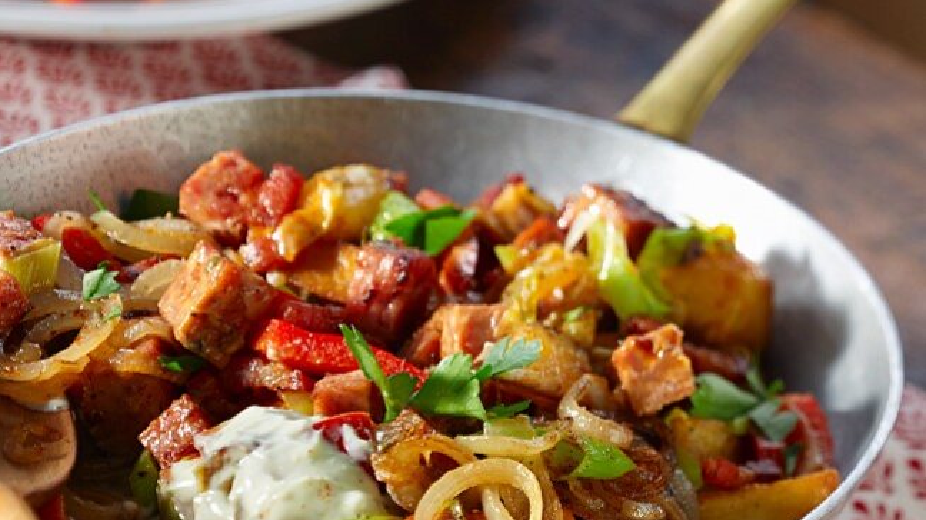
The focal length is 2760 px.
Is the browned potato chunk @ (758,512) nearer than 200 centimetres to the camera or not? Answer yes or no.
Yes

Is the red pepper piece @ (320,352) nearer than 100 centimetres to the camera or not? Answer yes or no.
Yes

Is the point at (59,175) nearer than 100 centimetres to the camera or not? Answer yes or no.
Yes

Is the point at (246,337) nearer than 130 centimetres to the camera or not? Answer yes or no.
Yes

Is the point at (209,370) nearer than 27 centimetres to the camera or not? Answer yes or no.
No

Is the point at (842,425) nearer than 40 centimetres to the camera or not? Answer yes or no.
No

